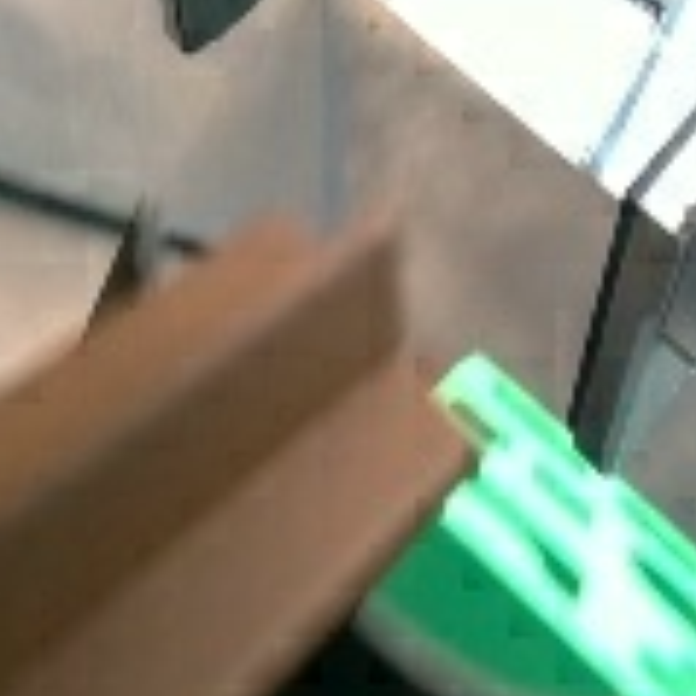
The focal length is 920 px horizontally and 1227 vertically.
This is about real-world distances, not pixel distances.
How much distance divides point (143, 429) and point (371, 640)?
63 mm

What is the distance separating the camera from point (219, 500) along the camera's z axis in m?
0.128

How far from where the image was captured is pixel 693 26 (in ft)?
7.919

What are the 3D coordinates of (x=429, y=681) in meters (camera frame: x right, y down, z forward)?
(0.014, 0.043, 0.156)

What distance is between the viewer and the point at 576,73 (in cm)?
239.1

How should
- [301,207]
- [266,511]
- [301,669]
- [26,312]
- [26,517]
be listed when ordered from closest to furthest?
[26,517], [266,511], [301,669], [26,312], [301,207]

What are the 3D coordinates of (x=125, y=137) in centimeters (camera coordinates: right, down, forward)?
(-11.0, -7.8, 45.1)

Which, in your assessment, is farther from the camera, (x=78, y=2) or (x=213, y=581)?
(x=78, y=2)

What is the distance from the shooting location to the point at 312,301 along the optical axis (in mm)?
132

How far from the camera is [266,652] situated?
0.117 meters

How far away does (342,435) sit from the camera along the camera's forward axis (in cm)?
13.9

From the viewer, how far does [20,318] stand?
12.30 inches

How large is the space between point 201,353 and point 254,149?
450 millimetres

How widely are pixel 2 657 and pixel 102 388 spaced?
35 mm

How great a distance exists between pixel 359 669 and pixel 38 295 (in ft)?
0.704

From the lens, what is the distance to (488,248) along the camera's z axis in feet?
2.012

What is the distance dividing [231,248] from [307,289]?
1.24 inches

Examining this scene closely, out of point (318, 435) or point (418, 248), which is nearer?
point (318, 435)

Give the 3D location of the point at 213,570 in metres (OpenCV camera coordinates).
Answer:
(-0.018, 0.022, 0.123)

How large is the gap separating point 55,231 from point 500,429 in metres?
0.201

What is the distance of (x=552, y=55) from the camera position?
7.914 ft

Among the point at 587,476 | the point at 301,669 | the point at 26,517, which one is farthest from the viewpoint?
the point at 587,476

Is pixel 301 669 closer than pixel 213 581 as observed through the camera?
No
